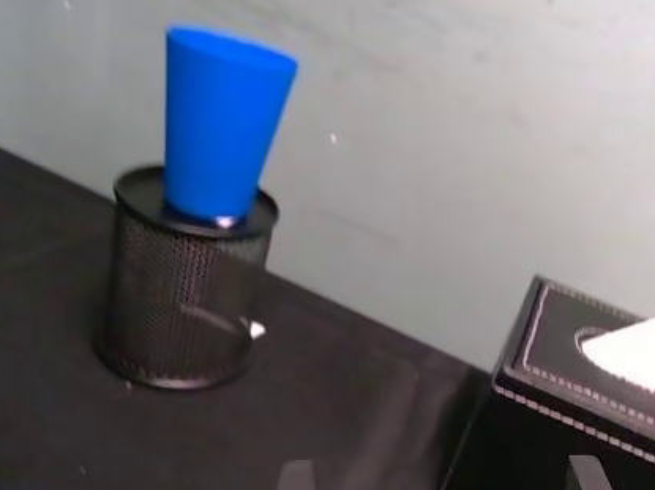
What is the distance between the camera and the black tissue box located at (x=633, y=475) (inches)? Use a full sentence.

From where the picture was taken, the black tissue box located at (x=633, y=475) is about 9.8 in away.

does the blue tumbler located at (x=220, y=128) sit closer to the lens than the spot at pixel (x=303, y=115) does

yes

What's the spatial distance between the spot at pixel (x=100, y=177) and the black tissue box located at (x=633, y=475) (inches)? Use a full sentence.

The black tissue box located at (x=633, y=475) lies at a distance from the spot at pixel (x=100, y=177) of about 32.3 in.

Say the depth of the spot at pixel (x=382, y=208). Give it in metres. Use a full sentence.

From the lens, the spot at pixel (x=382, y=208) is about 0.726 m away.

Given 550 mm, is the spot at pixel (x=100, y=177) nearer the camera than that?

no

